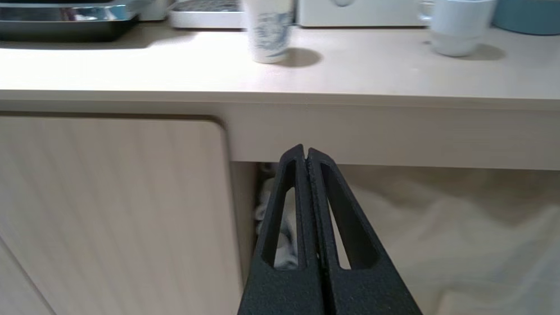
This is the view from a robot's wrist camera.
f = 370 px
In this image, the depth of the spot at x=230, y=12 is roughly 60 cm.
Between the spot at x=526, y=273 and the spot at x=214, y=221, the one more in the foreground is the spot at x=214, y=221.
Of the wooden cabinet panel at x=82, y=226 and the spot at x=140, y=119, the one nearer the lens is the spot at x=140, y=119.
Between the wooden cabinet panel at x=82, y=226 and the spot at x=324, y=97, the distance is 43 cm.
